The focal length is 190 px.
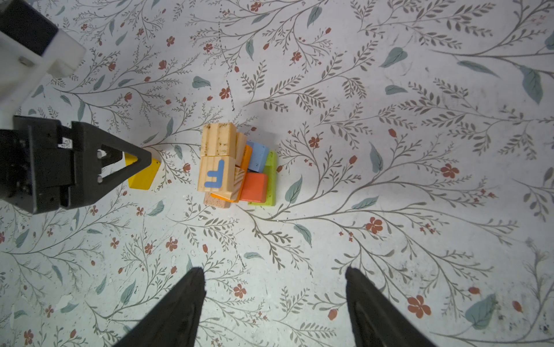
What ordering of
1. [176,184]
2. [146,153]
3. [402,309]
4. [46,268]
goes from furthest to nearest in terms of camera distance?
1. [46,268]
2. [176,184]
3. [146,153]
4. [402,309]

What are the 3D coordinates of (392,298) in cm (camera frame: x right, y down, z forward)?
(11.4, 11.8, 18.8)

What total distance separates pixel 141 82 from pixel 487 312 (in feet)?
1.628

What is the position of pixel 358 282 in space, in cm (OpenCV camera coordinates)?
(3.5, 4.5, 8.2)

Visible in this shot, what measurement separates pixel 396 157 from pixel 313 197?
9.8cm

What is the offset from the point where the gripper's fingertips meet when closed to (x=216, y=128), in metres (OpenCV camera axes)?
(-0.054, -0.086, 0.087)

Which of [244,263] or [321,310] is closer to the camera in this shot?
[321,310]

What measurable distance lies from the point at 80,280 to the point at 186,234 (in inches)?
6.91

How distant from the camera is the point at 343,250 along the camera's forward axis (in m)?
0.205

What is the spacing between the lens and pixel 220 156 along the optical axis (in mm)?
175

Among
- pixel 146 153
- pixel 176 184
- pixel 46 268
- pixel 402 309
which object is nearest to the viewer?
pixel 402 309

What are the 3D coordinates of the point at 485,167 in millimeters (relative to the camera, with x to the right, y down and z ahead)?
(207, -2, 190)

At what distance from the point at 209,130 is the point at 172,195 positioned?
0.131 metres

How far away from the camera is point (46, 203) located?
0.480 feet

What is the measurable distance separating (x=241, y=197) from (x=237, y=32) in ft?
0.764

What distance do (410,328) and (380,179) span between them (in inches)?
6.67

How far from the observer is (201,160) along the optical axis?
0.178 metres

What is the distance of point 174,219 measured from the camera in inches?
10.09

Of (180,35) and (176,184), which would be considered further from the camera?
(180,35)

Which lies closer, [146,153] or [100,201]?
[146,153]

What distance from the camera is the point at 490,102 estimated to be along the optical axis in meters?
0.199

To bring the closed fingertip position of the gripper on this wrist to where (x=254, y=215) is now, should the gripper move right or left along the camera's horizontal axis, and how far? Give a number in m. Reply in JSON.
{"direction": "left", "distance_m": 0.025}

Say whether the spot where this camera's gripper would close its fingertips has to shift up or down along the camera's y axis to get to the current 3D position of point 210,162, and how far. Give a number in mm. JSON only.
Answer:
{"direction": "up", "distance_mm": 56}

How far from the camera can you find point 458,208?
189mm

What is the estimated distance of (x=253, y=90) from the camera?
0.264 m

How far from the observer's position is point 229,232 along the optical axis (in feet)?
0.776

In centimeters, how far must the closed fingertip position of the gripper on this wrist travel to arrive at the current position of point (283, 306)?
14.4
